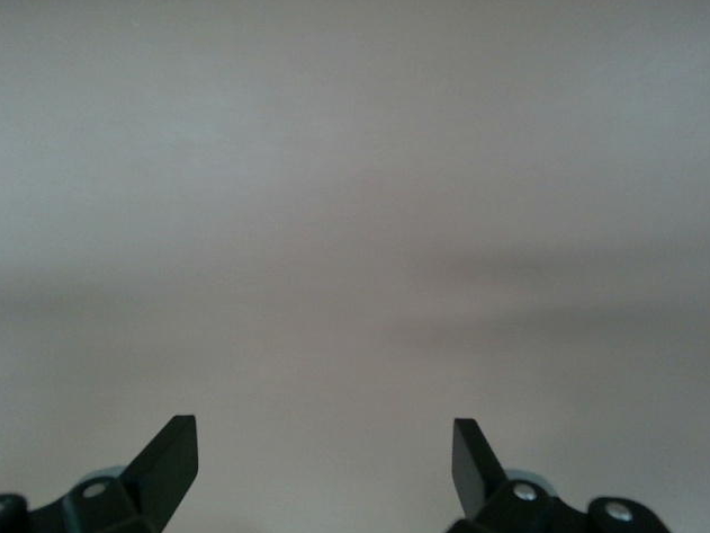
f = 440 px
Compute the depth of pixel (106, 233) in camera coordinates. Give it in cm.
roughly 53.8 centimeters

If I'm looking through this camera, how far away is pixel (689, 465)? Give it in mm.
roughly 545 millimeters

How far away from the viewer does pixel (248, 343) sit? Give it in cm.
roughly 55.4 centimeters

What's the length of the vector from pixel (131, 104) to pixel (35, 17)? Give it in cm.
roughly 13.6 centimeters

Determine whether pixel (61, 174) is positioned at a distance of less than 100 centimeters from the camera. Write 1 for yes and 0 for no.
1

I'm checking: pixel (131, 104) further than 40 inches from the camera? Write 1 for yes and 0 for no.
0

